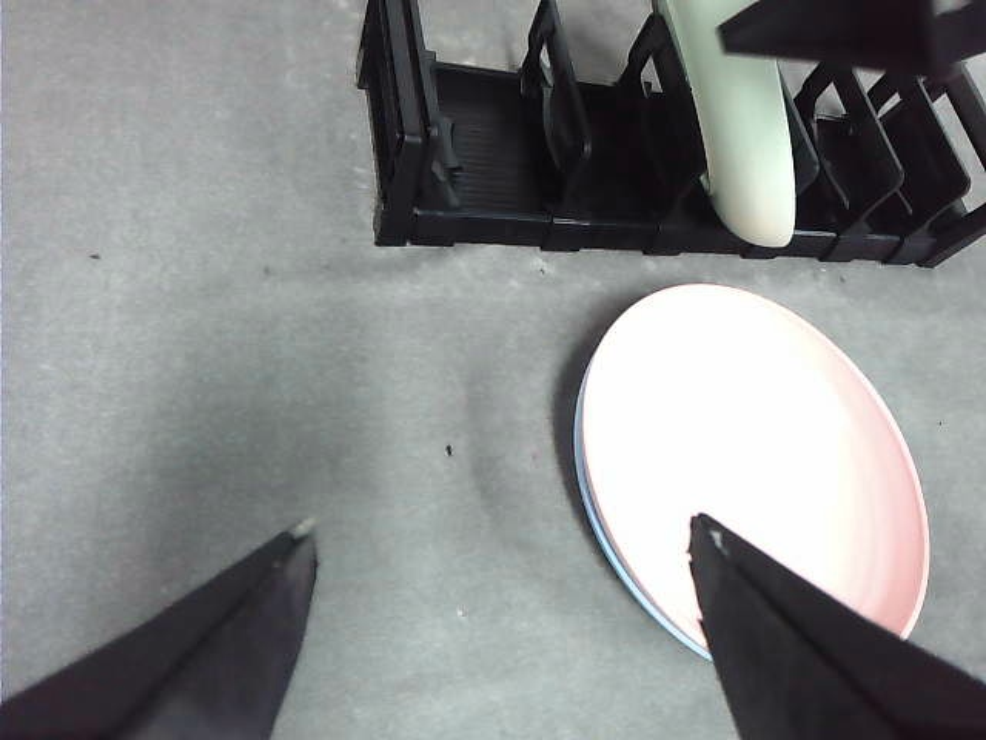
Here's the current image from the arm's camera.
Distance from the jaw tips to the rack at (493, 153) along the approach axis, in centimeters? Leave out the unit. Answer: 31.4
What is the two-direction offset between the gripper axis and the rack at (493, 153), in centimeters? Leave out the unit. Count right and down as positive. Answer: (-0.7, -4.7)
